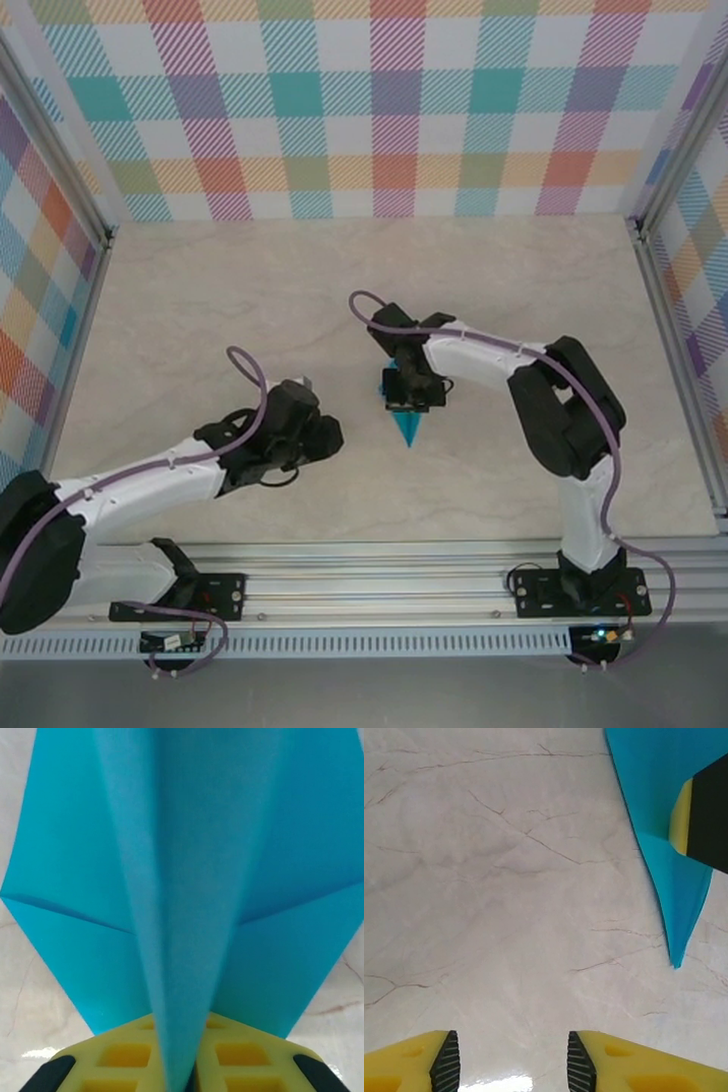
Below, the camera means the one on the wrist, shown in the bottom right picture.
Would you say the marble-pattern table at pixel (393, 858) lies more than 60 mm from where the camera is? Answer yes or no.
Yes
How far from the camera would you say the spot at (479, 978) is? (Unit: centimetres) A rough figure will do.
16 cm
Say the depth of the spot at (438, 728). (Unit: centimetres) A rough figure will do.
15 cm
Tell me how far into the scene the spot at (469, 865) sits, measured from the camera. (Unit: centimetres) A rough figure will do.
16 cm
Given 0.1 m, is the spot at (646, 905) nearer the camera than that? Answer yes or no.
No
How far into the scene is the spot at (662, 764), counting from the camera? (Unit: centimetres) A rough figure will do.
21 cm
